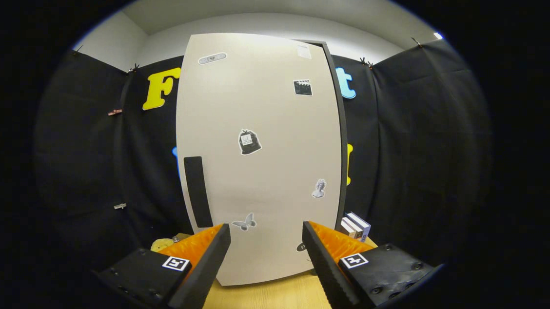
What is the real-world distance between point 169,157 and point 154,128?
8.17 inches

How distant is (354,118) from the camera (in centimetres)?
87.1

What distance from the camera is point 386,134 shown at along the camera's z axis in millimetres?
830

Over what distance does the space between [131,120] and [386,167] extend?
159.0 centimetres

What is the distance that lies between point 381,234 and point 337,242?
43.81 inches

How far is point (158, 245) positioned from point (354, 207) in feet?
3.758

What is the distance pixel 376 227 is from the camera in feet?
2.766

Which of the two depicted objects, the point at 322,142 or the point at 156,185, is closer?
the point at 322,142

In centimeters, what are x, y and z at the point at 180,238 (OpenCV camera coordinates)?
(-51.0, 52.8, 64.1)

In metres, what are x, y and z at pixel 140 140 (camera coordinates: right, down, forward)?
(-0.740, -0.094, 0.648)

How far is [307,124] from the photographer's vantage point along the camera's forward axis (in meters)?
0.277

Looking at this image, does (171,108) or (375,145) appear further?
(375,145)

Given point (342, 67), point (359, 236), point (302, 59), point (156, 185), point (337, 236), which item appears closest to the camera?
point (337, 236)

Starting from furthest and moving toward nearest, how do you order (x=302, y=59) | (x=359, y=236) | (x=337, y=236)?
(x=359, y=236)
(x=302, y=59)
(x=337, y=236)

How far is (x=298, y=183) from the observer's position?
0.279 metres

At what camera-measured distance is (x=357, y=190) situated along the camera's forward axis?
0.920 meters

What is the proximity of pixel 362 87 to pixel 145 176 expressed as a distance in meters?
1.441

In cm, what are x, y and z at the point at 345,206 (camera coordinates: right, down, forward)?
(47.2, 39.1, 93.0)

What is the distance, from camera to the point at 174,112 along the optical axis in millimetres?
678

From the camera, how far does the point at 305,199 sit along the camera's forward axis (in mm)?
287

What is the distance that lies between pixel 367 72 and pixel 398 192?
937 mm

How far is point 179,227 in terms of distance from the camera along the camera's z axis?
2.274ft
